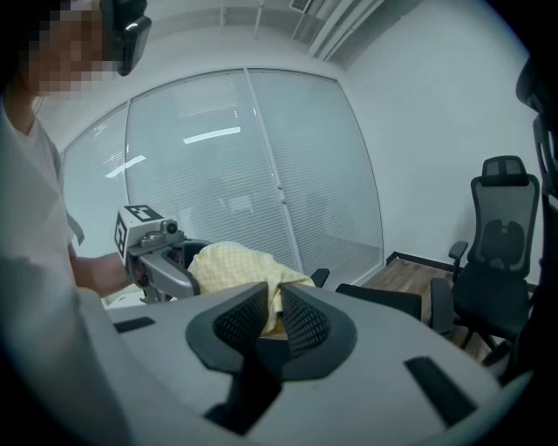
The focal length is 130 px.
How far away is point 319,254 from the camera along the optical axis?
39.95 inches

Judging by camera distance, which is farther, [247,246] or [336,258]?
[336,258]

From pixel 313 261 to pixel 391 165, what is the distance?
1199 mm

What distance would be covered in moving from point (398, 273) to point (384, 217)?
634 millimetres

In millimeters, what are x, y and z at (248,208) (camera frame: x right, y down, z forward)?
(-201, -74, 849)

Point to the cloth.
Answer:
(228, 266)

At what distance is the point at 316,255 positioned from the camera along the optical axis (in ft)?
3.30

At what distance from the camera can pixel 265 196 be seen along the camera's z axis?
873 millimetres

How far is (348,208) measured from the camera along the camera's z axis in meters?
1.06

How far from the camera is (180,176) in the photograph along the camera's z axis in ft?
2.33

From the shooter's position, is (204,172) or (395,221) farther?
(395,221)

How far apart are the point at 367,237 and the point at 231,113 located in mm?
1578

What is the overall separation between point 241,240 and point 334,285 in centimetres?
91.7

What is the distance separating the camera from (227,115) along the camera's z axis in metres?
0.76

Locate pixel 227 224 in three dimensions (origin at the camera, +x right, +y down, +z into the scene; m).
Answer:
(-0.338, 0.028, 0.817)

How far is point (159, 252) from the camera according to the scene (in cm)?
13.2

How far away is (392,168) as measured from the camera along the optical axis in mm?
1009

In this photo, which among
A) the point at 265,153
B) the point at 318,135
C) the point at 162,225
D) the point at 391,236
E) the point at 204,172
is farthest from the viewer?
the point at 391,236
